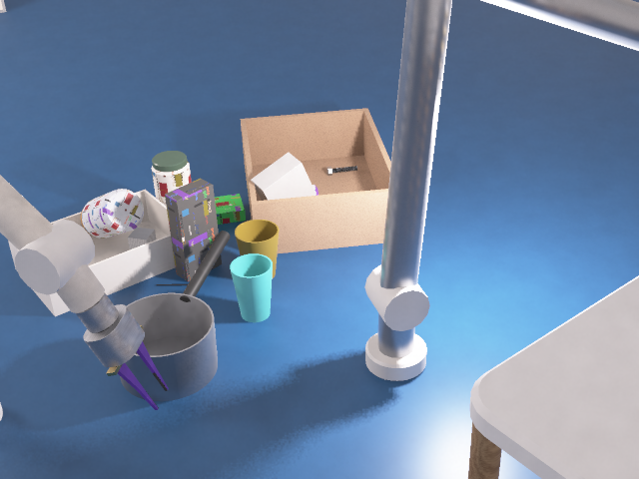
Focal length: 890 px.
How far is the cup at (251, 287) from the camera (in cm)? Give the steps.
Real size ≈ 12.2 cm
Endpoints: (251, 253), (251, 321)
Size in the image = 321 - 253 = 68 px
Distance from the camera = focal length * real size / size in the image = 890 * 12.2 / 68 = 159.7 cm
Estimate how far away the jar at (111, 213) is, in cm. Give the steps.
Real size ≈ 8.0 cm
Endpoints: (105, 194), (118, 234)
Size in the image = sqrt((118 - 105)^2 + (234 - 194)^2) = 42 px
Distance from the camera = focal length * real size / size in the image = 890 * 8.0 / 42 = 169.5 cm
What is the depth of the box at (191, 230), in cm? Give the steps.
Real size ≈ 9.0 cm
Endpoints: (171, 233), (216, 227)
Size in the image = sqrt((216 - 171)^2 + (233 - 227)^2) = 45 px
Distance from the camera = focal length * real size / size in the image = 890 * 9.0 / 45 = 178.0 cm
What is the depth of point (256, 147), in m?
2.087
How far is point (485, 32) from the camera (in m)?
2.835
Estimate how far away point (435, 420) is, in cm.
137.6
